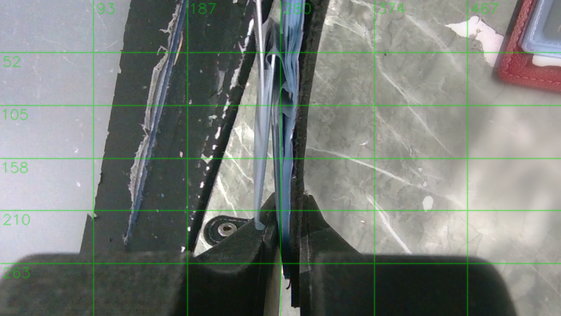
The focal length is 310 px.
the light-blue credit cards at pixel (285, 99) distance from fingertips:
7 cm.
